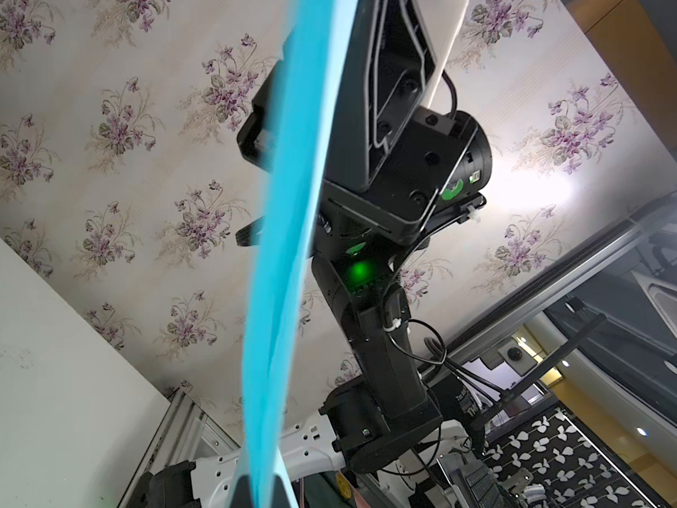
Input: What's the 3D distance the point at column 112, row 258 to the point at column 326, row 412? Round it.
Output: 53 centimetres
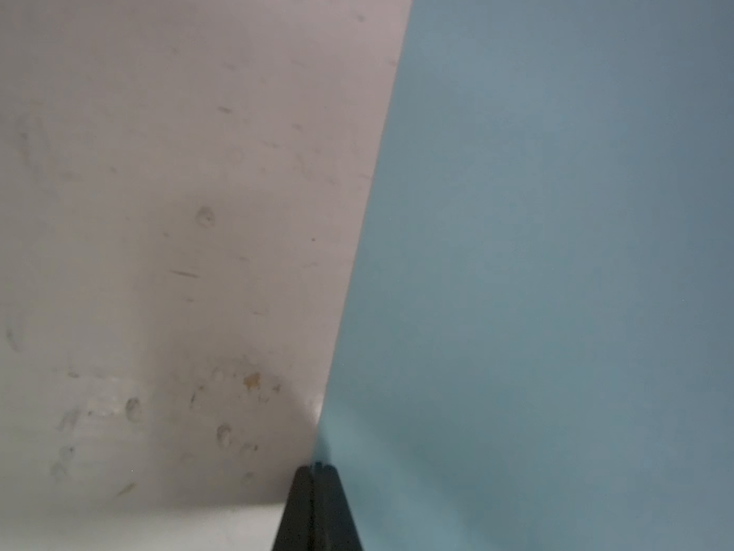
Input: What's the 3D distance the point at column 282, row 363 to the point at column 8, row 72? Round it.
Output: 8 centimetres
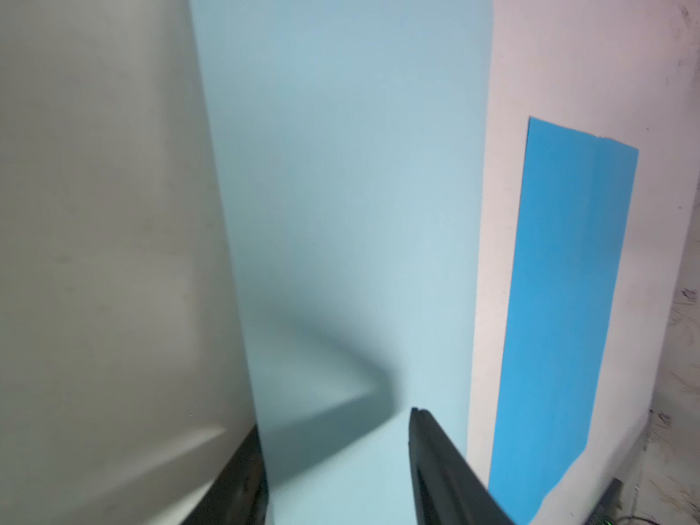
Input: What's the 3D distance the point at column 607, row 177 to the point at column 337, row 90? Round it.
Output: 26 centimetres
